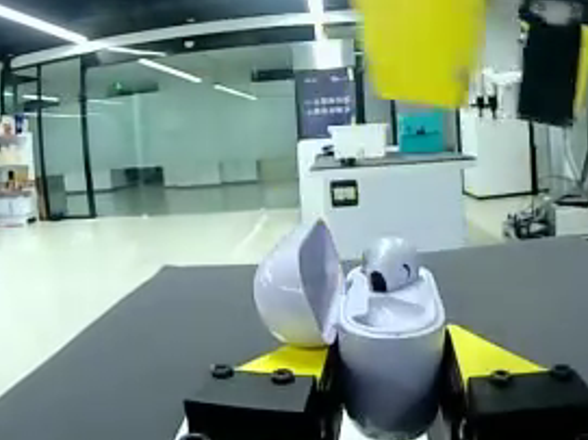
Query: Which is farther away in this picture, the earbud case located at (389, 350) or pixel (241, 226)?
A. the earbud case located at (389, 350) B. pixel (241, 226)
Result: B
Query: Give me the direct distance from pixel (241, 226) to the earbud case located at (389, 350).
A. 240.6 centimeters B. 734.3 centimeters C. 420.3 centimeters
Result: C
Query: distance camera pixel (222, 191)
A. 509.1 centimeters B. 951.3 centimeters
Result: A
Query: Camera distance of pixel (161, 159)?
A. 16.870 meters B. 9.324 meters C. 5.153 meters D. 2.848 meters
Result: C
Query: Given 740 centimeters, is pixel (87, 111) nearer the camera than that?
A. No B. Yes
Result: B
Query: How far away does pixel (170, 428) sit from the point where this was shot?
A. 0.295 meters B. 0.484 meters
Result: A
